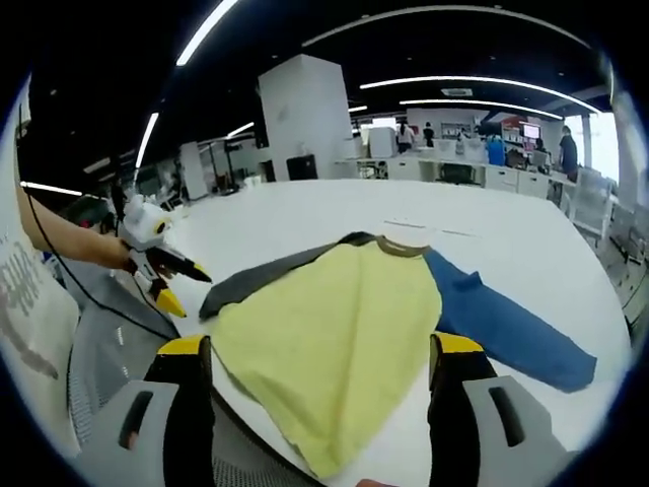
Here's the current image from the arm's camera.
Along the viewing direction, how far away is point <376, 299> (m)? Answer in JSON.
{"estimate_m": 0.310}
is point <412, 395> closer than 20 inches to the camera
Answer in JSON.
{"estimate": true}
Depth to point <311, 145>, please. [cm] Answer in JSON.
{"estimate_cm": 285.9}
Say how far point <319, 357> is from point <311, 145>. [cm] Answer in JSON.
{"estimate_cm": 304.6}
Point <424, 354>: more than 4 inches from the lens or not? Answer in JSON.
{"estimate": true}
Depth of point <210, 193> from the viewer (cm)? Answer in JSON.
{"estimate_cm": 684.0}
